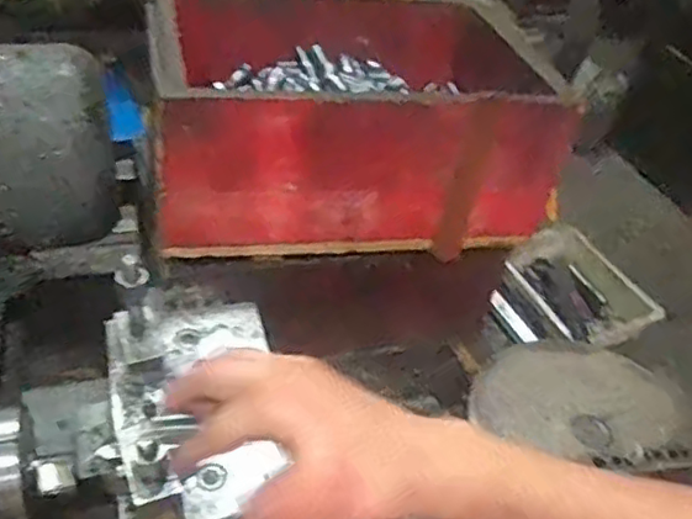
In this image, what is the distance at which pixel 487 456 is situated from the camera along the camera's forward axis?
13.40 inches

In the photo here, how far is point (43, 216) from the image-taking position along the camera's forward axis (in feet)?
2.217

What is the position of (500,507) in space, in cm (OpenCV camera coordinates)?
(6.8, 10.9, 32.6)

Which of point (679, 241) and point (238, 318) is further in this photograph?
point (679, 241)

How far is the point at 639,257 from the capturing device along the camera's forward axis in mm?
2329

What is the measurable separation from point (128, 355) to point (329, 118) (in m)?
0.240

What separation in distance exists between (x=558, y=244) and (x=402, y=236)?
0.355m

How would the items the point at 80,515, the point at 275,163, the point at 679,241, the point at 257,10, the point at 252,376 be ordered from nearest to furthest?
the point at 252,376
the point at 80,515
the point at 275,163
the point at 257,10
the point at 679,241

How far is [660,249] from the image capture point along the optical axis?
2.271 metres

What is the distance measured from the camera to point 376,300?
91.1cm

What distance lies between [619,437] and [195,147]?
0.408 meters

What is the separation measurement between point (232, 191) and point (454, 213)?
0.207m

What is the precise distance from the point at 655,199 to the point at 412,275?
1655 millimetres

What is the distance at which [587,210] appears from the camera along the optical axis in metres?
2.369

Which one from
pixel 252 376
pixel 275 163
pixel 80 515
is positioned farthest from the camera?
pixel 275 163

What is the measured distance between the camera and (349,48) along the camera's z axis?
81.3 cm

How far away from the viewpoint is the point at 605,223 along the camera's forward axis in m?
2.363

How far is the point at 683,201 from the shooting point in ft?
7.519

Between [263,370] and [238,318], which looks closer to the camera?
[263,370]

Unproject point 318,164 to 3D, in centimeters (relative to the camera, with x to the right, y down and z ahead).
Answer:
(-2.3, -7.9, 61.4)

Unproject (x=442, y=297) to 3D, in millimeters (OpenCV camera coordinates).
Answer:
(113, 45, 876)

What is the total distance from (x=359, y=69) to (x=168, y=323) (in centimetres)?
36.5

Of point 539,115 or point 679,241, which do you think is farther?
point 679,241
